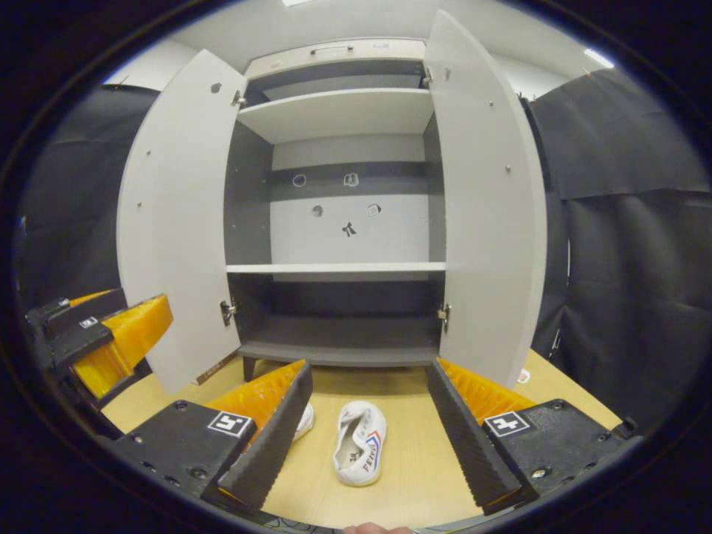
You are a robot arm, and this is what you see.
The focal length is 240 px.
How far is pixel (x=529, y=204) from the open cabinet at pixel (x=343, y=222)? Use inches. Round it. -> ~24 inches
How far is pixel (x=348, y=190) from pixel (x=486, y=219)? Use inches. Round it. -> ~21 inches
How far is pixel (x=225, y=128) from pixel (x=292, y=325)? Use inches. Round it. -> ~24 inches
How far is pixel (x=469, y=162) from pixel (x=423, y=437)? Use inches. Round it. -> ~20 inches
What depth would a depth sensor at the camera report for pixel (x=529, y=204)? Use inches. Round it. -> ~6 inches
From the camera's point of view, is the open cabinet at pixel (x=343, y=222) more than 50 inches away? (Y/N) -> N
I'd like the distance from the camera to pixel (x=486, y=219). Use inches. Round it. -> ~10 inches
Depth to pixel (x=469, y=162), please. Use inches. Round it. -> ~11 inches
